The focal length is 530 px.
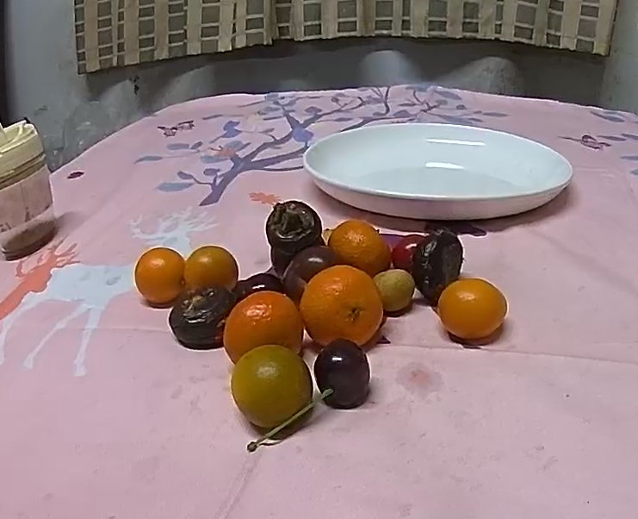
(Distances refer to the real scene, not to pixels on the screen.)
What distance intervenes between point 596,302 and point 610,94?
113.2 centimetres

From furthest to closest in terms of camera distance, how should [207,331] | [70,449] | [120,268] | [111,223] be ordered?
1. [111,223]
2. [120,268]
3. [207,331]
4. [70,449]

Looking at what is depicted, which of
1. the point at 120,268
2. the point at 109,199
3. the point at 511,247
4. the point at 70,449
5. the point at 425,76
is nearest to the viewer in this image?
the point at 70,449

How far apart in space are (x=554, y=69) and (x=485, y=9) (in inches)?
9.28

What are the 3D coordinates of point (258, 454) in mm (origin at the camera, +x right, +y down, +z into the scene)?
(-29, 84, 223)

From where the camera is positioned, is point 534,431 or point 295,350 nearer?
point 534,431

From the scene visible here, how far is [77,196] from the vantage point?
1.992ft

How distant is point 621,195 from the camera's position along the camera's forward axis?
0.465 meters

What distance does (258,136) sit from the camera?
0.712 m

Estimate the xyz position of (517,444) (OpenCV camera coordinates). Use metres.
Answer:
(0.086, 0.080, 0.208)

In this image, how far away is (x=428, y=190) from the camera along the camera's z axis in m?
0.494

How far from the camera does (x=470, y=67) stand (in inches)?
49.62

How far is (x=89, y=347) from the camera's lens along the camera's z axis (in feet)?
1.065

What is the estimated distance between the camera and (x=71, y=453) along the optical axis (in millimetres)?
240

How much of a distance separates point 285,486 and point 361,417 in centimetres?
5.2

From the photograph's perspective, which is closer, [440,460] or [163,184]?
[440,460]

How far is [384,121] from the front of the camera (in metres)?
0.727

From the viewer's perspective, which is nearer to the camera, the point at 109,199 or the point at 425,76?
the point at 109,199

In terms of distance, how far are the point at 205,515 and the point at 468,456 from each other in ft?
0.377

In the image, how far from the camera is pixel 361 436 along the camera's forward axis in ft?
0.740

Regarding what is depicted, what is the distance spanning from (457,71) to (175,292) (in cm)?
113.2

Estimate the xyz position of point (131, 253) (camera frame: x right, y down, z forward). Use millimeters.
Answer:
(-165, -12, 447)

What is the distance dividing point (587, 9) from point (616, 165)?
0.700 metres
